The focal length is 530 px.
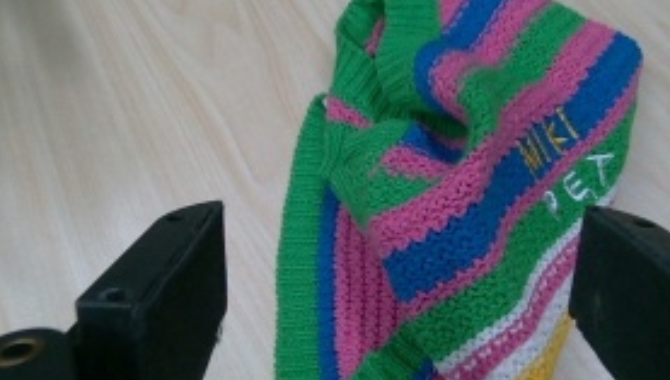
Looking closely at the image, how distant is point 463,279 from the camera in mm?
150

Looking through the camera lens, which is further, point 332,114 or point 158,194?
point 158,194

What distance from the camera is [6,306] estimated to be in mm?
233

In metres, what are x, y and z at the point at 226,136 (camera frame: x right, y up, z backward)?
(-0.050, 0.025, -0.247)

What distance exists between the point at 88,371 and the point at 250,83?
8.02 inches

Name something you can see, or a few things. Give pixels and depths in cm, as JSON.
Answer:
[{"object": "garment", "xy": [453, 221], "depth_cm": 14.6}]

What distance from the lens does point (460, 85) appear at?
0.159 metres

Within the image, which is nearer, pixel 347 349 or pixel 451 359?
pixel 451 359

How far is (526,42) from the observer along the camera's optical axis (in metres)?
0.210

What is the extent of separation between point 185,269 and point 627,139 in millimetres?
173

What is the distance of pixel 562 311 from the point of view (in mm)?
165

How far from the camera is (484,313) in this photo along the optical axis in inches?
5.97

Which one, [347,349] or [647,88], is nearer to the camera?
[347,349]

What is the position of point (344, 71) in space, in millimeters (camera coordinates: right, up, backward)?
(4, 49, -219)

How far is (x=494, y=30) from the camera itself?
0.709 ft

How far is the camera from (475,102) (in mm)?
152

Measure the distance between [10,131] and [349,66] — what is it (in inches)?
7.12

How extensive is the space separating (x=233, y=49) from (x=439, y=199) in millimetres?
161
